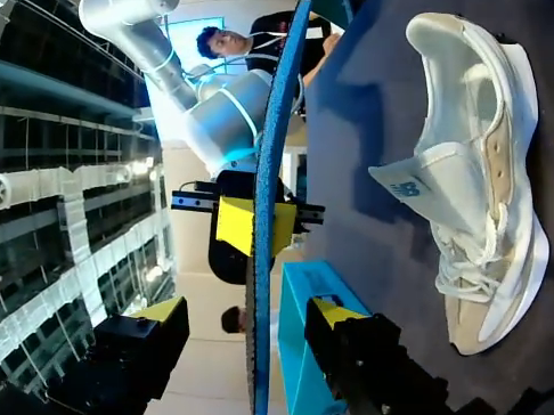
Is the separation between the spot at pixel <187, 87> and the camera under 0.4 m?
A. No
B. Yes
A
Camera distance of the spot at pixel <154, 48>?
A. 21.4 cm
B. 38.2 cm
B
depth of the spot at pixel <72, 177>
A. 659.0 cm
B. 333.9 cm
B
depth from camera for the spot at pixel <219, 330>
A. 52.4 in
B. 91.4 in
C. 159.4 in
B
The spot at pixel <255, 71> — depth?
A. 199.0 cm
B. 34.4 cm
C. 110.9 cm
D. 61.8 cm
B
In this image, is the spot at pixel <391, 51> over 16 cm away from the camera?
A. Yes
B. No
A
